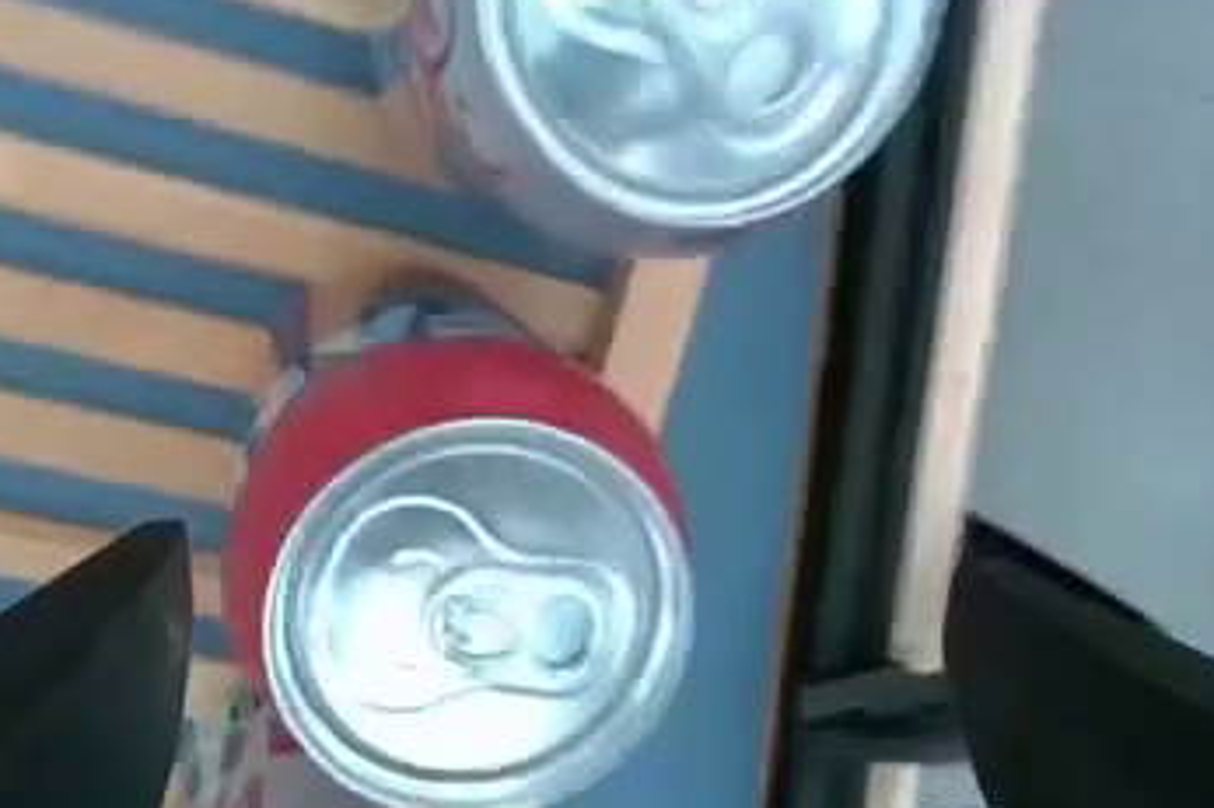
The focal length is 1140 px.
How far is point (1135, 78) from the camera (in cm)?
115.5
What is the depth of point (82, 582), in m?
0.086
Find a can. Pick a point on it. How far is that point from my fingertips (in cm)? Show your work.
Where the fingertips would meet: pixel (589, 614), depth ≈ 10.9 cm
Can: pixel (453, 540), depth ≈ 14.0 cm
Ahead = object depth - fingertip depth = 14.0 - 10.9 = 3.1 cm
Right of the fingertips ≈ -1.4 cm
Down from the fingertips ≈ -0.4 cm
Total distance = sqrt(ahead^2 + right^2 + down^2) = sqrt(3.1^2 + (-1.4)^2 + (-0.4)^2) = 3.4 cm
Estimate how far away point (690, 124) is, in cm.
13.3
